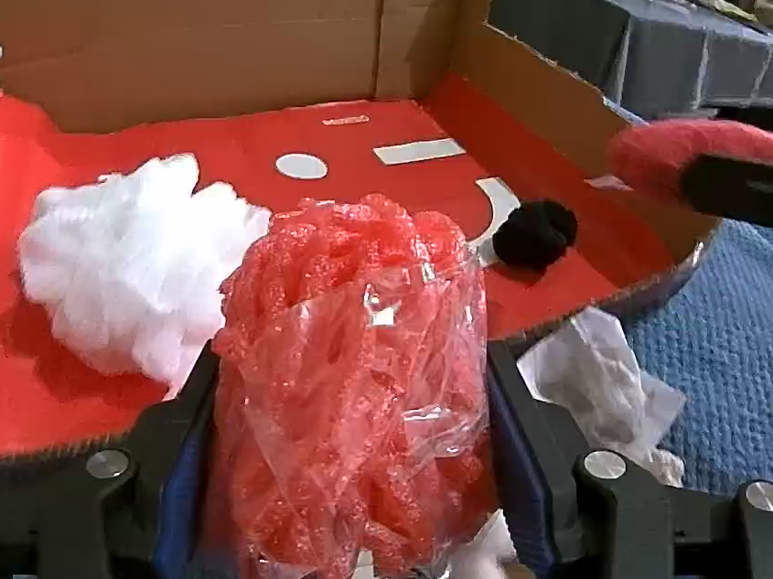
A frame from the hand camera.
Q1. If I flick the black pom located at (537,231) sideways toward whichever left-or-right border of the image is closest, does it go right or left? Format: JSON
A1. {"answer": "right"}

Q2. Someone directly behind the camera, looking where it looks, wants to face the cardboard box located at (207,21). Should they turn right or left? Format: JSON
A2. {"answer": "left"}

Q3. If an object at the centre and the blue cloth located at (766,380) were listed from right to left, would the blue cloth located at (766,380) be listed after or before the centre object? Format: JSON
A3. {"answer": "before"}

